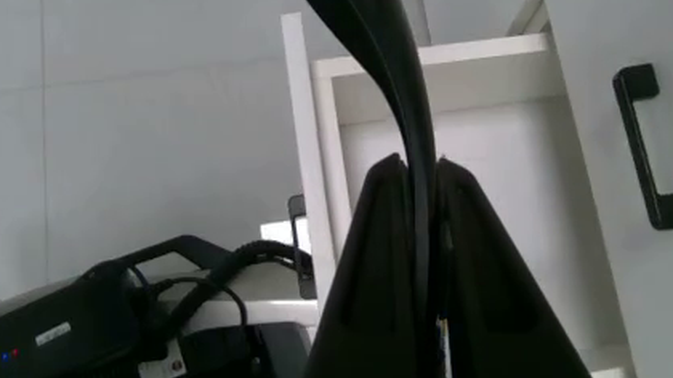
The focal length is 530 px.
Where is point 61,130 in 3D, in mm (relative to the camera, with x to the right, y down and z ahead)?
(-507, -108, 1015)

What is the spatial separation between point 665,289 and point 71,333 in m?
0.63

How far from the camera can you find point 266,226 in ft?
3.07

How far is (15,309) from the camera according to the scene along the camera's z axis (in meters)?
0.66

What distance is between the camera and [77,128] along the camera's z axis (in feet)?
3.32

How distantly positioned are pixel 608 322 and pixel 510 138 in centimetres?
22.3

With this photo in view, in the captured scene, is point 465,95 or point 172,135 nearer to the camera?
point 465,95

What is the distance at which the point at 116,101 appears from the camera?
1.01m

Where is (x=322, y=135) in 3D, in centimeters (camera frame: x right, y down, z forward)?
(-1.1, -4.6, 45.6)

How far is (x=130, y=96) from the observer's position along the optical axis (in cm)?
101.2

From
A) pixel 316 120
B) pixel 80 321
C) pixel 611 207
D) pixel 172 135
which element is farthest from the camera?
pixel 172 135

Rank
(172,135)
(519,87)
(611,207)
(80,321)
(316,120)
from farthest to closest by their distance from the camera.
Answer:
(172,135), (80,321), (519,87), (316,120), (611,207)

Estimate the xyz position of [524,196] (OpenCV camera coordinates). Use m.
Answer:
(0.208, 0.008, 0.564)

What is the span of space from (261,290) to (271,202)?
265 millimetres

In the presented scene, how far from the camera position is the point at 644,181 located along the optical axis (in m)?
0.29

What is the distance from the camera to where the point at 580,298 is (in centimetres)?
53.6

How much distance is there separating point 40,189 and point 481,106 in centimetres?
81.8

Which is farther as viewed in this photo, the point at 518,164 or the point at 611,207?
the point at 518,164

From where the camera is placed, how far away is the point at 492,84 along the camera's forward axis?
52.5 centimetres

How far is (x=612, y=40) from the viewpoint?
1.096ft

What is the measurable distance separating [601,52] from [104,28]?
960 millimetres

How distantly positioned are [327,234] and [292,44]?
0.529ft
